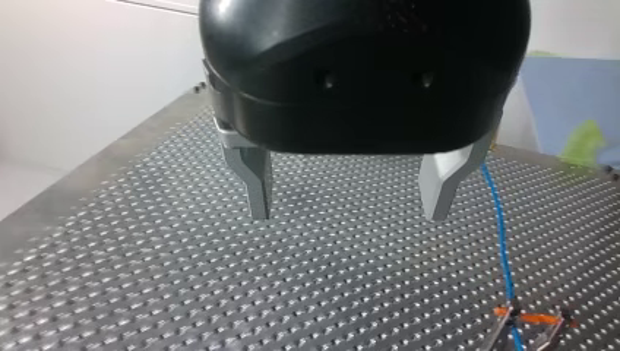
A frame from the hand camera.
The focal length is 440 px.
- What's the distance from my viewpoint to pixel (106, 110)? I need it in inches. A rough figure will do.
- The range from the camera to pixel (106, 110) is 60 inches.
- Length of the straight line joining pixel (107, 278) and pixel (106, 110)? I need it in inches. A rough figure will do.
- The real-world distance between pixel (107, 278) and pixel (106, 110) is approximately 50 inches.
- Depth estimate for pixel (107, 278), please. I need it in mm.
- Along the camera's viewing axis, pixel (107, 278) is 417 millimeters out.
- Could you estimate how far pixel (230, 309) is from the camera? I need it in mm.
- In this image, the depth of pixel (230, 309) is roughly 406 millimeters.
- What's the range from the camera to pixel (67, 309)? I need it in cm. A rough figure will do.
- The camera is separated from pixel (67, 309) by 38 centimeters.
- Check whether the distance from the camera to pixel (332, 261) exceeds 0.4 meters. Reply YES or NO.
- YES
